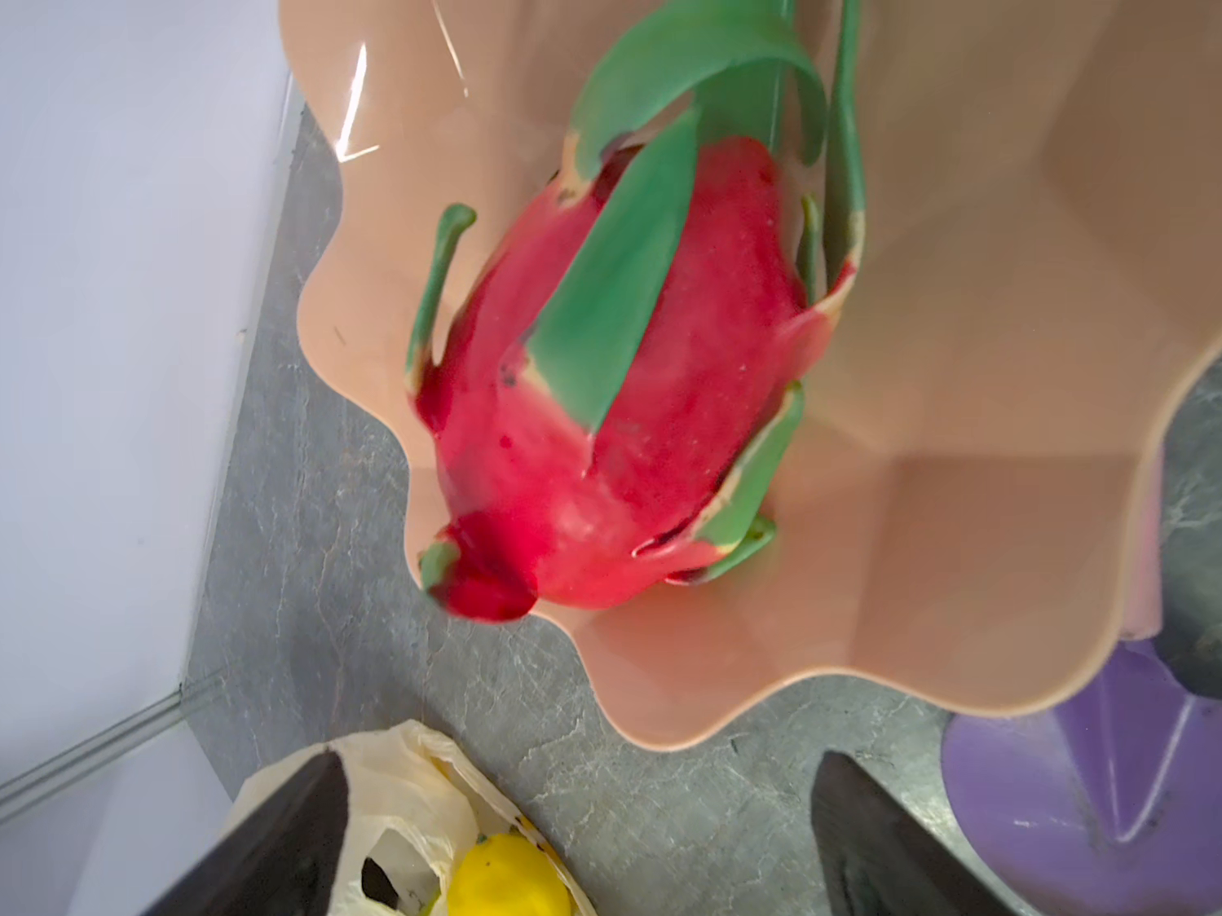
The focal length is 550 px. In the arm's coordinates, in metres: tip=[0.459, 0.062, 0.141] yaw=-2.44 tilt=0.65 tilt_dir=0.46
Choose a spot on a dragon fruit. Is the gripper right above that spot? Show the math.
Dragon fruit: pixel (616, 406)
Spot straight below the gripper: (746, 574)
Offset right in the image ≈ -0.014 m
Offset up in the image ≈ 0.055 m
Image right, in the arm's axes = (cos(yaw), sin(yaw)) = (cos(-2.44), sin(-2.44)) = (-0.764, -0.645)
Image up, in the arm's axes = (-sin(yaw), cos(yaw)) = (0.645, -0.764)
Move = offset right * image right + offset up * image up = -0.014 * (-0.764, -0.645) + 0.055 * (0.645, -0.764) = (0.046, -0.033) m
New position = tip + move = (0.459, 0.062) + (0.046, -0.033) = (0.505, 0.029) m
Length of the move = sqrt(0.046^2 + (-0.033)^2) = 0.057 m
Lined up (within 0.02 m)? 0.057 >= 0.02, so no
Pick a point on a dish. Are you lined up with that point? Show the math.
Dish: pixel (972, 422)
Spot straight below the gripper: (746, 574)
Offset right in the image ≈ 0.046 m
Offset up in the image ≈ 0.049 m
Image right, in the arm's axes = (cos(yaw), sin(yaw)) = (cos(-2.44), sin(-2.44)) = (-0.764, -0.645)
Image up, in the arm's axes = (-sin(yaw), cos(yaw)) = (0.645, -0.764)
Move = offset right * image right + offset up * image up = 0.046 * (-0.764, -0.645) + 0.049 * (0.645, -0.764) = (-0.004, -0.067) m
New position = tip + move = (0.459, 0.062) + (-0.004, -0.067) = (0.455, -0.005) m
Length of the move = sqrt((-0.004)^2 + (-0.067)^2) = 0.067 m
Lined up (within 0.02 m)? 0.067 >= 0.02, so no
